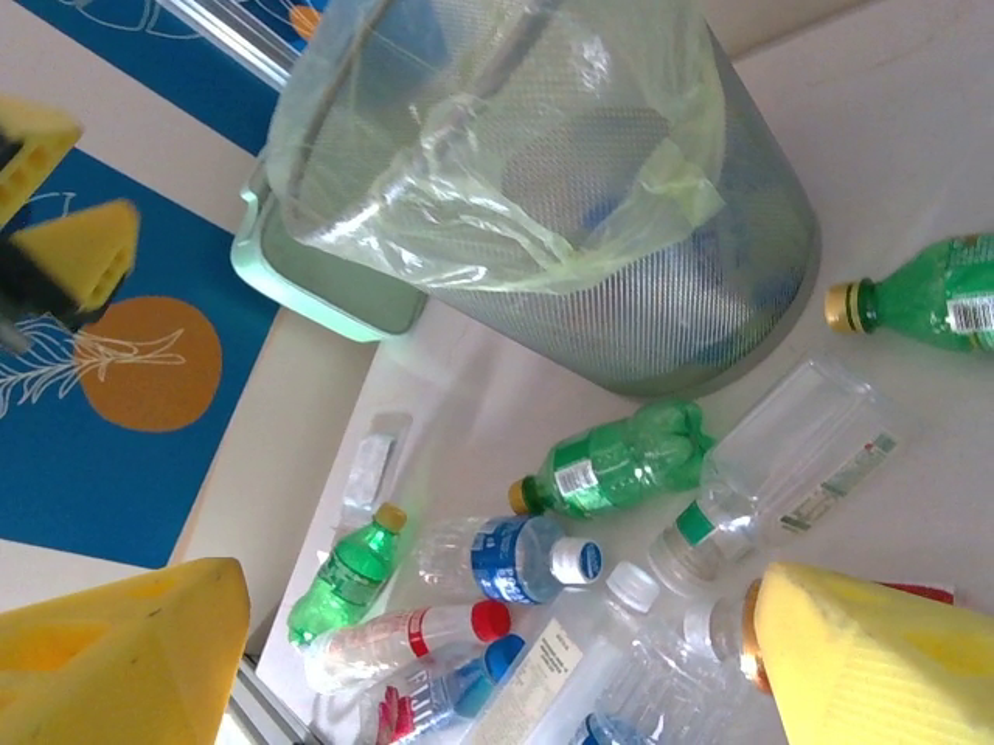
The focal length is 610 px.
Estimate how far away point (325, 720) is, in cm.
59.3
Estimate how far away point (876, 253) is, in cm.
38.9
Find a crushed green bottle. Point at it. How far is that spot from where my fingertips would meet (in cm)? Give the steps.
Where the fingertips would meet: at (502, 590), depth ≈ 9.4 cm
Crushed green bottle: at (357, 570), depth ≈ 58.4 cm
Forward = object depth - fingertip depth = 58.4 - 9.4 = 49.0 cm
Right of the fingertips ≈ -13.2 cm
Down from the fingertips ≈ 15.6 cm
Total distance = sqrt(forward^2 + right^2 + down^2) = sqrt(49.0^2 + (-13.2)^2 + 15.6^2) = 53.1 cm
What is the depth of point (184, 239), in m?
0.739
